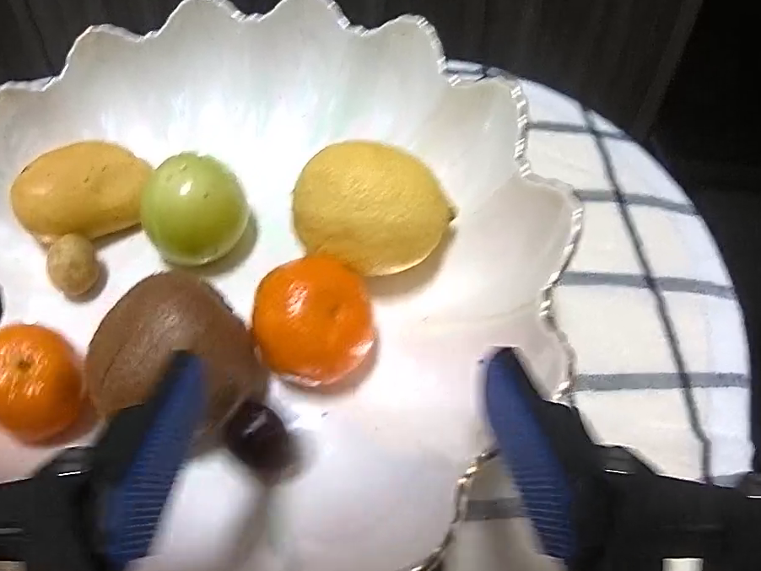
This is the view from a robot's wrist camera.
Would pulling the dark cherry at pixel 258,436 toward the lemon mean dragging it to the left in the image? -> No
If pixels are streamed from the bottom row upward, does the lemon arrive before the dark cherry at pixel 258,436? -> No
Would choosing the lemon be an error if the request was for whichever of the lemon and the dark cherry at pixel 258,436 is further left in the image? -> Yes
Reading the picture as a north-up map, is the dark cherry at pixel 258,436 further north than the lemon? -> No
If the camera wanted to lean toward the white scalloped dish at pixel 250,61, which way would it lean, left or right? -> Left
